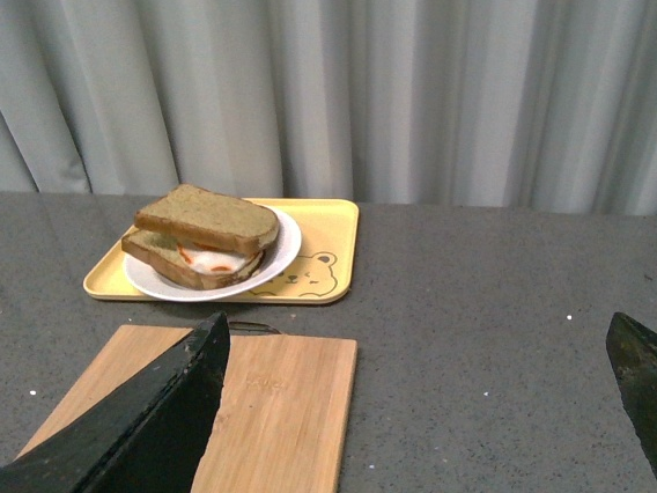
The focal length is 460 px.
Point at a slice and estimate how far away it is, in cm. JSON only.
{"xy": [222, 221], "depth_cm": 51.4}
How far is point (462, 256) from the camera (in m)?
0.59
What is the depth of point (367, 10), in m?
0.62
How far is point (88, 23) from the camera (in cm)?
57.7
